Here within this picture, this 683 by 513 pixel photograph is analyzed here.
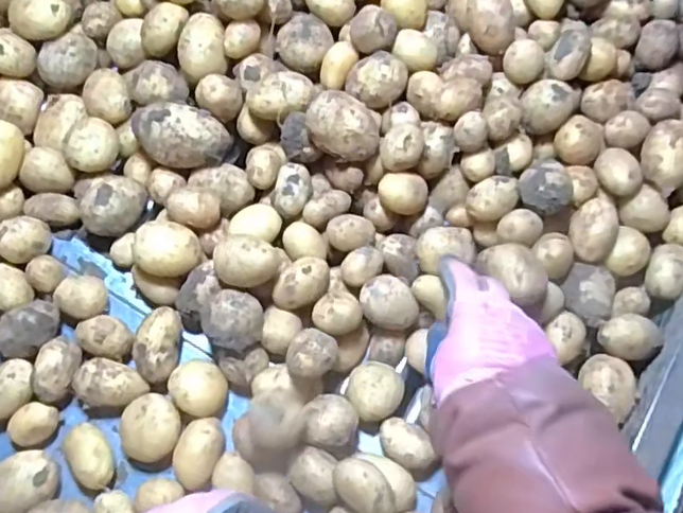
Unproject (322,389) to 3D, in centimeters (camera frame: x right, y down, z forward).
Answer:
(-1.6, 11.2, 52.1)

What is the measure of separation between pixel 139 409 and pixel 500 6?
18.39 inches

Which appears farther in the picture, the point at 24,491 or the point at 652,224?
the point at 652,224

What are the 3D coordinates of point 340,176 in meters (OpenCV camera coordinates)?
(0.000, -0.072, 0.556)

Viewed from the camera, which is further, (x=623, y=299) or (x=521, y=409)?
(x=623, y=299)

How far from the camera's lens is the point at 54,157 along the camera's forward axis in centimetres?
57.1

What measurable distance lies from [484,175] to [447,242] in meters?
0.080

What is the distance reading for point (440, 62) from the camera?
594 millimetres

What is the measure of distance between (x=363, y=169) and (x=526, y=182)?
0.145 meters

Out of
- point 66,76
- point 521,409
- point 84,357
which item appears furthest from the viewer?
point 66,76

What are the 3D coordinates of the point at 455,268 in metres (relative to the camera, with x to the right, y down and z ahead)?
(0.089, 0.010, 0.484)

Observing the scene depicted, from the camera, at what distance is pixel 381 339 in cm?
53.7

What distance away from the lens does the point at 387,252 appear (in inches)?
21.49

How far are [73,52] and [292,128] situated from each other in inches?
9.13

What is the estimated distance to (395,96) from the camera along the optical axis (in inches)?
21.78

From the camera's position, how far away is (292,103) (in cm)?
54.2

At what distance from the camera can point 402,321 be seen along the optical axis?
51.1 cm

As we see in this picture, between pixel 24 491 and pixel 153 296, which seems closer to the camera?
pixel 24 491

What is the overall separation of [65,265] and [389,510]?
14.42 inches

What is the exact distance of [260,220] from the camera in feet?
1.818

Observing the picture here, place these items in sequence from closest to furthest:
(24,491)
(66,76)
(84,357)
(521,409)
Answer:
(521,409) → (24,491) → (84,357) → (66,76)

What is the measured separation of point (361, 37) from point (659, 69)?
301 mm

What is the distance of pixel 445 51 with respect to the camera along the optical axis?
1.958 ft
